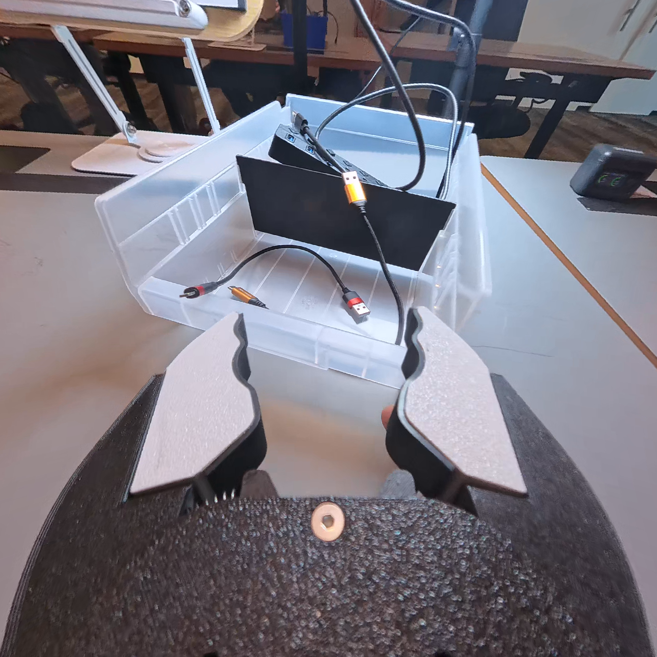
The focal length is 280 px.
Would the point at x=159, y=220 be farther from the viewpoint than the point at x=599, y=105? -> no
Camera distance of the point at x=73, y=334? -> Around 21.7 cm.
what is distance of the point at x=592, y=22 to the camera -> About 319.1 cm.
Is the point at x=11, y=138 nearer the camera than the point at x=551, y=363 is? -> no
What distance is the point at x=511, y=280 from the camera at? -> Depth: 29.2 cm.
